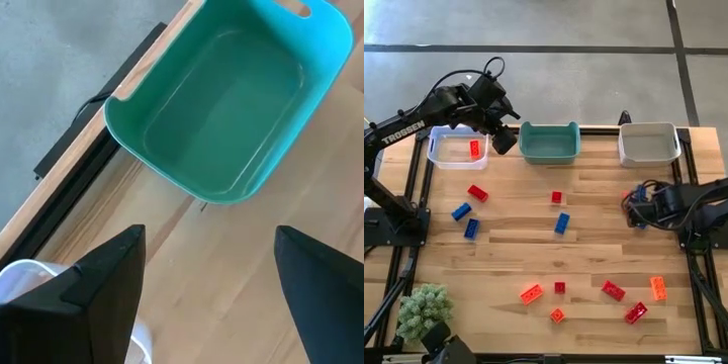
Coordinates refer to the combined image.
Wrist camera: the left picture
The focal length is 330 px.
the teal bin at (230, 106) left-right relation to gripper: Right.
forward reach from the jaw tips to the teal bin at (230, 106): 25 cm.
